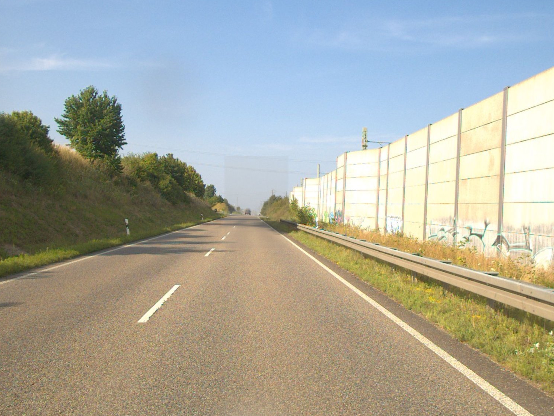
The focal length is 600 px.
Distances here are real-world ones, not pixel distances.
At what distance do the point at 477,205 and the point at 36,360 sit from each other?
21.5 meters

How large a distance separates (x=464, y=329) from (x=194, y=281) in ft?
23.6

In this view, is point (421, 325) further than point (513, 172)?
No

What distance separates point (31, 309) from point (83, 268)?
275 inches

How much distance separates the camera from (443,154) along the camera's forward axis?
2961 cm

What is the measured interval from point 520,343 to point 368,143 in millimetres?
45694

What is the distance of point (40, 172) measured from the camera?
1299 inches

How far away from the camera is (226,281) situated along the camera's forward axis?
1362cm

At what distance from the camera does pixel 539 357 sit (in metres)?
6.16

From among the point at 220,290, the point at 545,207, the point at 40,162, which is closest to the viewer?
the point at 220,290

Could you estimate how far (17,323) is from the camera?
803 cm

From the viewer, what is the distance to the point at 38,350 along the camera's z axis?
21.6ft

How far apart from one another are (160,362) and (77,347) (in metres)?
1.24

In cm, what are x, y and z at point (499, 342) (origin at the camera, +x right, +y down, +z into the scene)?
(260, 149, 705)

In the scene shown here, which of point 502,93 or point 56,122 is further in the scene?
point 56,122

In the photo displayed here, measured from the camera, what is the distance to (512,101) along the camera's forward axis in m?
21.7

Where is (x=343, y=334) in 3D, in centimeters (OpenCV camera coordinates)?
(85, 154, 769)

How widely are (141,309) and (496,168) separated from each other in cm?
1726

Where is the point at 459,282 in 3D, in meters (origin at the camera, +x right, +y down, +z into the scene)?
(2.76, 1.08, 9.09)

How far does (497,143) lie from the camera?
23.0m

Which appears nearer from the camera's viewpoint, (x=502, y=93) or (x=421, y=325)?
(x=421, y=325)

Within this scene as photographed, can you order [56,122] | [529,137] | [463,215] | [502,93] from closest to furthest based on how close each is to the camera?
[529,137]
[502,93]
[463,215]
[56,122]

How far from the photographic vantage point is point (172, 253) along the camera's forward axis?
73.4 feet
